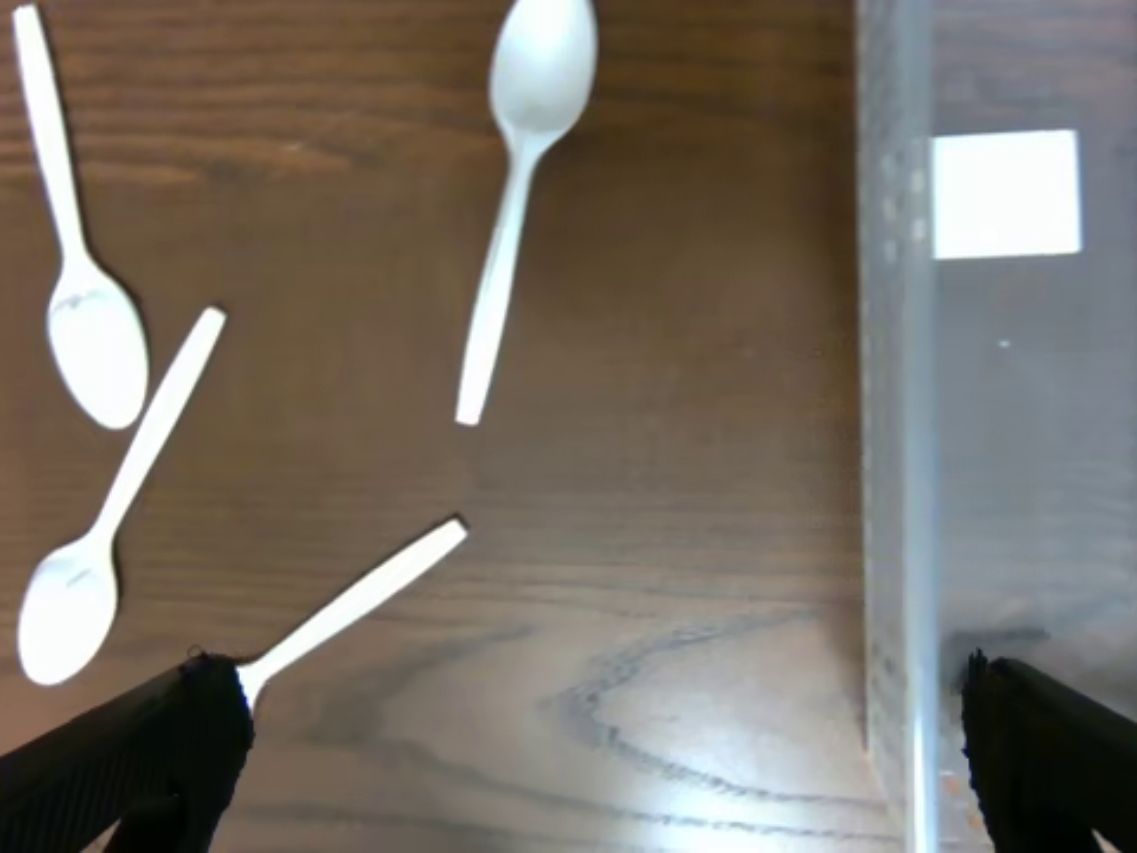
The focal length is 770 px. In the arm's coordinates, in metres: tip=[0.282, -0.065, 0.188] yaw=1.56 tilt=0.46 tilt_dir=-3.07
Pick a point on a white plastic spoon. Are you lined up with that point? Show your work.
White plastic spoon: at (65, 619)
Where the gripper would land: (613, 516)
Offset right in the picture ≈ -0.221 m
Offset up in the picture ≈ -0.045 m
Picture right, in the arm's axes = (cos(yaw), sin(yaw)) = (cos(1.56), sin(1.56)) = (0.011, 1.000)
Picture up, in the arm's axes = (-sin(yaw), cos(yaw)) = (-1.000, 0.011)
Move = offset right * picture right + offset up * picture up = -0.221 * (0.011, 1.000) + (-0.045) * (-1.000, 0.011) = (0.043, -0.221) m
New position = tip + move = (0.282, -0.065) + (0.043, -0.221) = (0.325, -0.286) m
Length of the move = sqrt(0.043^2 + (-0.221)^2) = 0.225 m
Lined up (within 0.02 m)? 0.225 >= 0.02, so no
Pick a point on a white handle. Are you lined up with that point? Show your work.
White handle: at (171, 394)
Where the gripper would land: (613, 516)
Offset right in the picture ≈ -0.176 m
Offset up in the picture ≈ 0.046 m
Picture right, in the arm's axes = (cos(yaw), sin(yaw)) = (cos(1.56), sin(1.56)) = (0.011, 1.000)
Picture up, in the arm's axes = (-sin(yaw), cos(yaw)) = (-1.000, 0.011)
Move = offset right * picture right + offset up * picture up = -0.176 * (0.011, 1.000) + 0.046 * (-1.000, 0.011) = (-0.048, -0.175) m
New position = tip + move = (0.282, -0.065) + (-0.048, -0.175) = (0.234, -0.240) m
Length of the move = sqrt((-0.048)^2 + (-0.175)^2) = 0.181 m
Lined up (within 0.02 m)? 0.181 >= 0.02, so no
